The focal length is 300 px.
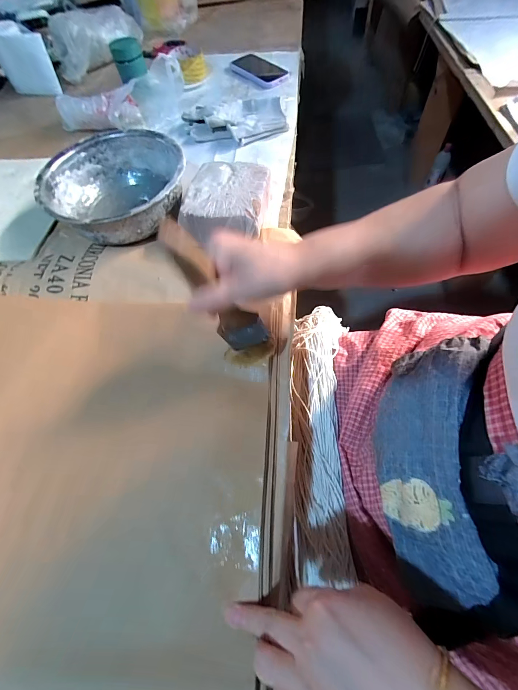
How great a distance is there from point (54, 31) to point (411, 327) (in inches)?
44.83

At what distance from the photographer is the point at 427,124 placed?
51.04 inches

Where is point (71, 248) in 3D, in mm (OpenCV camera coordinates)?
(-298, -153, 471)

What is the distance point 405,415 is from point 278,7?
1413mm

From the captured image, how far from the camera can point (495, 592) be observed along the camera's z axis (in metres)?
0.218

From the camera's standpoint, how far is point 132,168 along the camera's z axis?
543mm

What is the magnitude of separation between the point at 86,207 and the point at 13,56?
1.943ft

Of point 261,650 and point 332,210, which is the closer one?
point 261,650

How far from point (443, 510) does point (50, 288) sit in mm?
544

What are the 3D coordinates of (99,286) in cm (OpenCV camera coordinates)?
(-22.5, -8.3, 41.8)

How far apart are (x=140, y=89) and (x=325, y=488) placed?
86.8cm

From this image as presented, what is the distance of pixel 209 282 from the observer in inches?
9.88

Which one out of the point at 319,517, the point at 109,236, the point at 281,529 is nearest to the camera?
the point at 281,529

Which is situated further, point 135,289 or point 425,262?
point 135,289

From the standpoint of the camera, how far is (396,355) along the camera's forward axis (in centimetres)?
39.0

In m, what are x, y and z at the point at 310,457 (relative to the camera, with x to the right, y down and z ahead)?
(0.072, 0.159, 0.416)

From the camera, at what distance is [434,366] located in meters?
0.294

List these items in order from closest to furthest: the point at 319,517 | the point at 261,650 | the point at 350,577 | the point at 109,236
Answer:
the point at 261,650 → the point at 350,577 → the point at 319,517 → the point at 109,236

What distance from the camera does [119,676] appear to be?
23.0 centimetres

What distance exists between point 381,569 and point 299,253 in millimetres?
329

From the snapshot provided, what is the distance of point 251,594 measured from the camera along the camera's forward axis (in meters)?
0.250

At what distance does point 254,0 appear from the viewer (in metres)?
1.018

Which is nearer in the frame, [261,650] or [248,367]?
[261,650]
